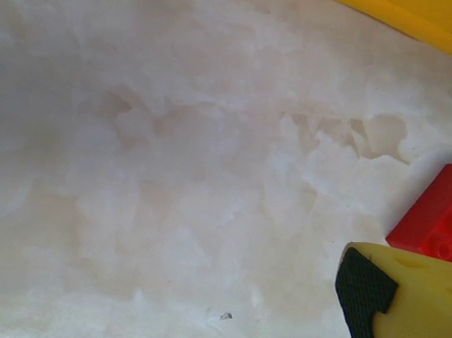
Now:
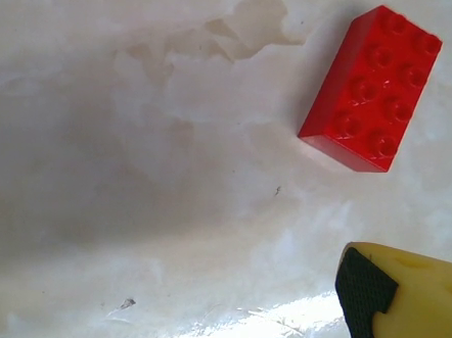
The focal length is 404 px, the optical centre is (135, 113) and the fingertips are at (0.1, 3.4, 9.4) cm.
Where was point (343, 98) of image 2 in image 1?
[438, 225]
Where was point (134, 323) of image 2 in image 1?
[225, 334]
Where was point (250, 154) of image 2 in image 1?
[348, 233]
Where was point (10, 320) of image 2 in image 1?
[137, 294]
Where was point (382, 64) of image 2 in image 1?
out of view
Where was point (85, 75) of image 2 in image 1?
[257, 121]
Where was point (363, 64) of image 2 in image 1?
out of view
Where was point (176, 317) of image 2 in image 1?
out of view
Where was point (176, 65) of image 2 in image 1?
[321, 142]
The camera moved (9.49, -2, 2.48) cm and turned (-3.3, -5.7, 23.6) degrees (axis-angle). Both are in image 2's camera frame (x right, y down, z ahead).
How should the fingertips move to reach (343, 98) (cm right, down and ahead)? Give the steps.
Same point in image 1: (438, 225)
Lens distortion: small
With the camera's turn undone = (438, 225) rotated by (3.3, 5.7, -23.6) degrees = (520, 60)
Disparity in x = 520 − 343 = 177 px
Pixels from centre = 520 − 135 = 385 px
Depth = (focal length × move right − pixels from centre × move ahead) ÷ disparity = (404 × 9.49 − 385 × 2.48) ÷ 177 = (3833.96 − 954.8) ÷ 177 = 2879.16 ÷ 177 = 16.3 cm
Right of the camera = (x − centre x) × depth ÷ focal length = (343 − 135) × 16.3 ÷ 404 = 8.4 cm
Down from the camera = (y − centre y) × depth ÷ focal length = (98 − 113) × 16.3 ÷ 404 = -0.6 cm
From the fingertips = (right, down, depth) − fingertips = (8.4, -0.6, 16.3) − (0.1, 3.4, 9.4) = (8.3, -4.0, 6.9) cm
Between the fingers? no
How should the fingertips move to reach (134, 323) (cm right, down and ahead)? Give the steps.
Same point in image 1: (225, 334)
Lens distortion: small
With the camera's turn undone = (225, 334) rotated by (3.3, 5.7, -23.6) degrees = (343, 250)
Disparity in x = 343 − 134 = 209 px
Pixels from centre = 343 − 135 = 208 px
Depth = (focal length × move right − pixels from centre × move ahead) ÷ disparity = (404 × 9.49 − 208 × 2.48) ÷ 209 = (3833.96 − 515.84) ÷ 209 = 3318.12 ÷ 209 = 15.9 cm
Right of the camera = (x − centre x) × depth ÷ focal length = (134 − 135) × 15.9 ÷ 404 = 0.0 cm
Down from the camera = (y − centre y) × depth ÷ focal length = (323 − 113) × 15.9 ÷ 404 = 8.3 cm
From the fingertips = (right, down, depth) − fingertips = (0.0, 8.3, 15.9) − (0.1, 3.4, 9.4) = (-0.1, 4.9, 6.5) cm
Between the fingers? no
